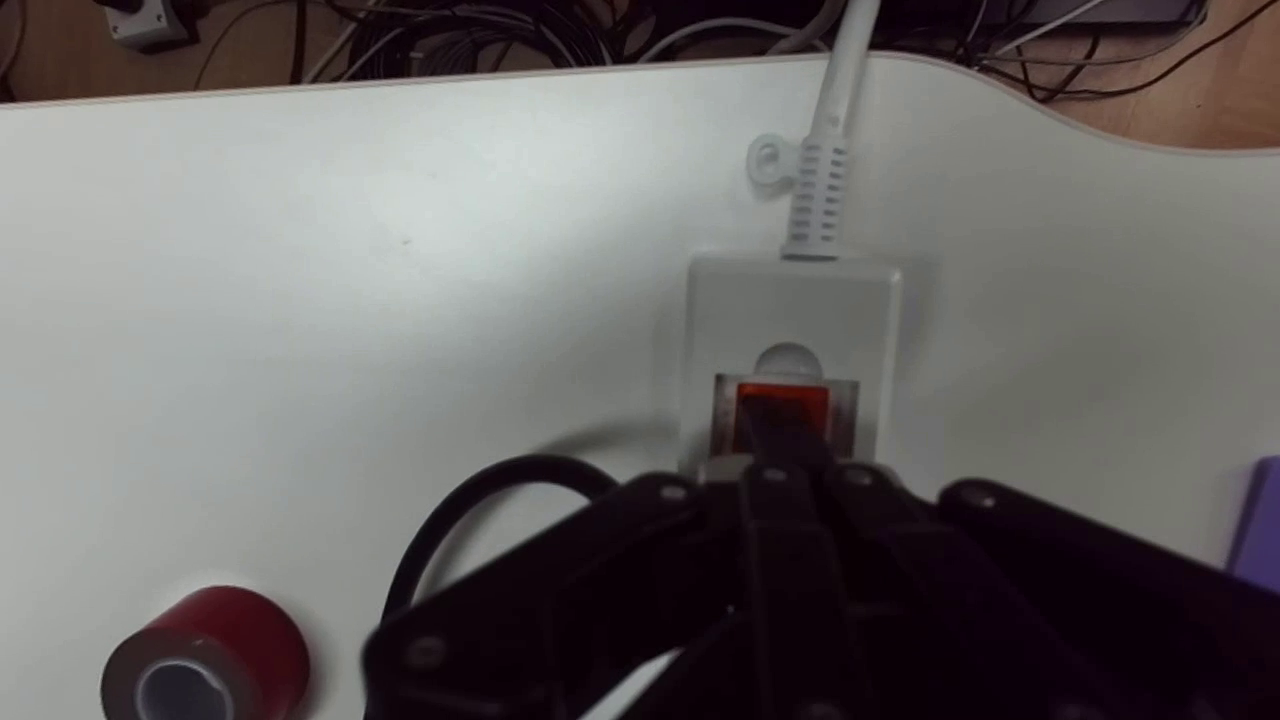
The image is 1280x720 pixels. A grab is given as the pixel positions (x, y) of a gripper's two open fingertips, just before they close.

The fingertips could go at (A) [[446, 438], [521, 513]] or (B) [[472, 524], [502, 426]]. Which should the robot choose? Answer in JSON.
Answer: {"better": "A", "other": "finger_hits_object"}

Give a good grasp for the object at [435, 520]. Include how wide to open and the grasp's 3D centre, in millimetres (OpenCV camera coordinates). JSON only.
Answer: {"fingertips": [[452, 433], [520, 519]], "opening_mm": 32, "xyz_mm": [-45, 33, 211]}

